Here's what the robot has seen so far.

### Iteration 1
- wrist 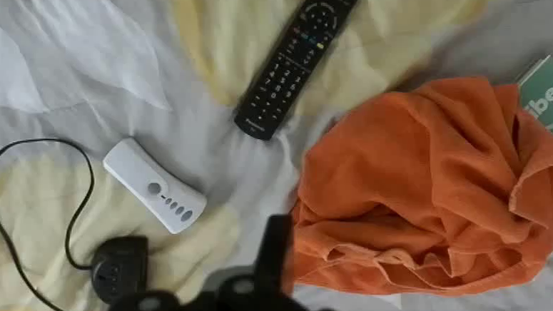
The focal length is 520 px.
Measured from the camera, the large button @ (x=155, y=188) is 0.66m away.

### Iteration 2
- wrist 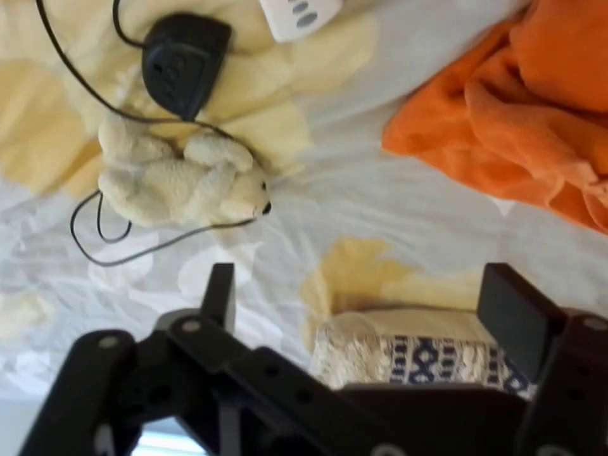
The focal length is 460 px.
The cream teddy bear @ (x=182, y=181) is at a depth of 0.48m.
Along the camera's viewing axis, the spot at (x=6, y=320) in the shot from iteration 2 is 0.83m out.
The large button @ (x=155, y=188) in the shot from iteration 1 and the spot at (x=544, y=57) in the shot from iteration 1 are 0.51m apart.
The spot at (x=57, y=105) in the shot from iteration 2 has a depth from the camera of 0.47m.
